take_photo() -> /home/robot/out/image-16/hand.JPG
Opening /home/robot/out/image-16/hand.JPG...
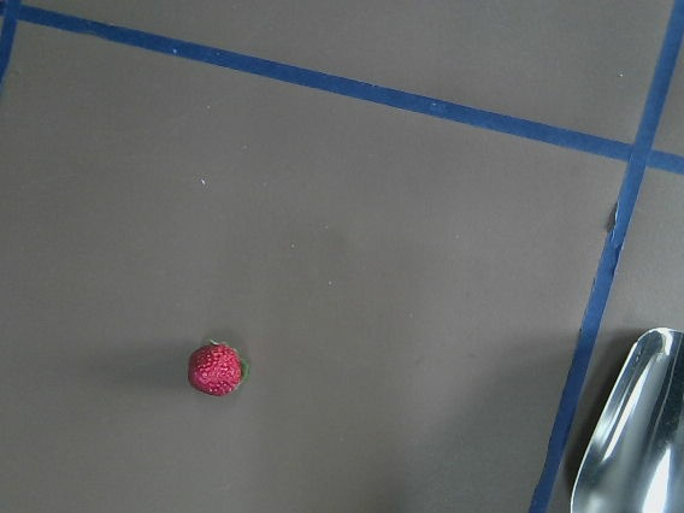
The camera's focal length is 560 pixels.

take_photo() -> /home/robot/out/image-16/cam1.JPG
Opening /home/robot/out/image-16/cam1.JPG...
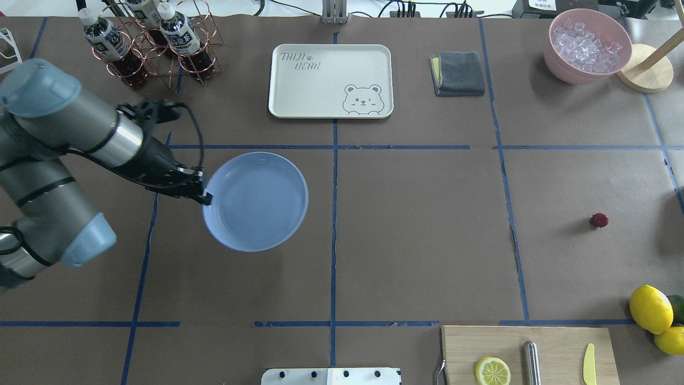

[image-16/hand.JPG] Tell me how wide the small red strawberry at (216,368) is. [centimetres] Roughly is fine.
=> 3
